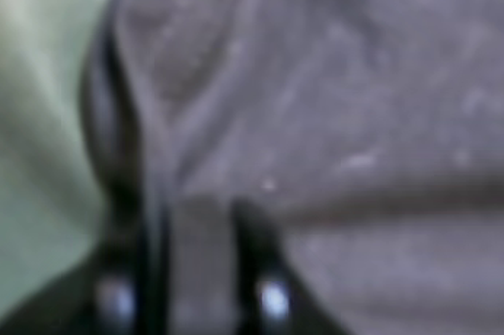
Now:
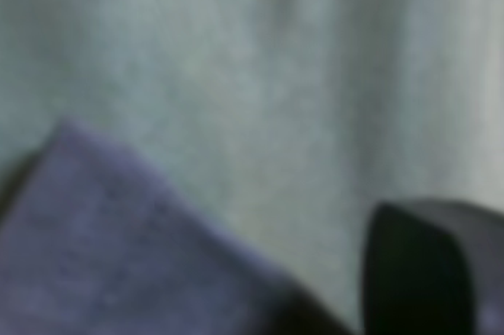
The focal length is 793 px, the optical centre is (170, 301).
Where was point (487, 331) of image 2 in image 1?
moved
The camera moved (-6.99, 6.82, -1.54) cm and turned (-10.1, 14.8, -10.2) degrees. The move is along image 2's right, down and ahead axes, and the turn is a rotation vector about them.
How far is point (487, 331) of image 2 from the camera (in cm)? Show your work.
In image 1: it moved, so can't triangulate
Estimated depth ≈ 7.6 cm
